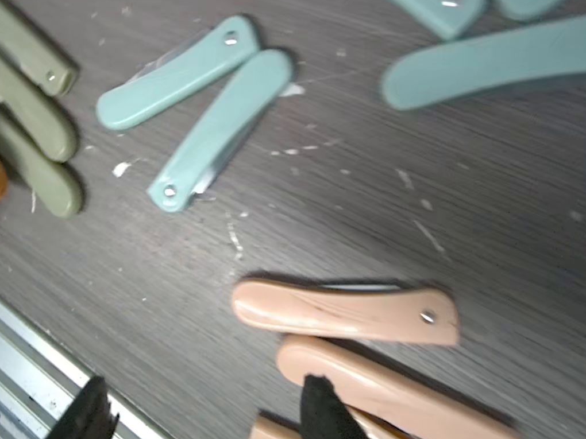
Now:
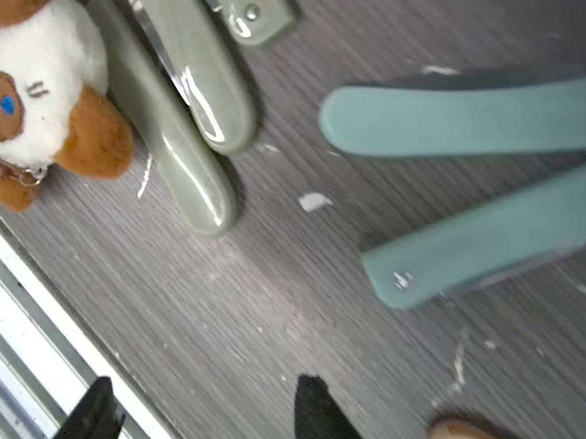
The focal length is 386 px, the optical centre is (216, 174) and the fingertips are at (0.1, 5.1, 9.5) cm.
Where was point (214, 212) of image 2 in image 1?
[67, 200]
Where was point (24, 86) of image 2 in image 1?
out of view
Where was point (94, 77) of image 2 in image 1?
out of view
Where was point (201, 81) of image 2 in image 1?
[36, 124]
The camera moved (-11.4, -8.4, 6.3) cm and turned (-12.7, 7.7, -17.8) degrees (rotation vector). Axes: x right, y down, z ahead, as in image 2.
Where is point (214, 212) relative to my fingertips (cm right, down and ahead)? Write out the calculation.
Same point in image 1: (67, 200)
Lens distortion: small
Without the rotation = (67, 200) rotated by (12.7, -7.7, 17.8) degrees = (13, 54)
Parallax in x = 13 − 214 = -201 px
Pixels from centre = 13 − 216 = -203 px
Depth = (focal length × move right − pixels from centre × move ahead) / parallax = (386 × (-11.4) − (-203) × 6.3) / (-201) = (-4400.4 − (-1278.9)) / (-201) = -3121.5 / (-201) = 15.5 cm
Right of the camera = (x − centre x) × depth / focal length = (214 − 216) × 15.5 / 386 = -0.1 cm
Down from the camera = (y − centre y) × depth / focal length = (212 − 174) × 15.5 / 386 = 1.5 cm
From the fingertips = (right, down, depth) − fingertips = (-0.1, 1.5, 15.5) − (0.1, 5.1, 9.5) = (-0.2, -3.6, 6.0) cm
Would closing now pinch that exact spot? no
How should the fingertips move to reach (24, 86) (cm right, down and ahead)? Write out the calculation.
Same point in image 1: out of view, so can't triangulate
Depth by eye ≈ 13.4 cm
Right of the camera ≈ -6.6 cm
Down from the camera ≈ -2.9 cm
From the fingertips = (right, down, depth) − fingertips = (-6.6, -2.9, 13.4) − (0.1, 5.1, 9.5) = (-6.7, -8.0, 3.9) cm
Would closing now pinch that exact spot? no
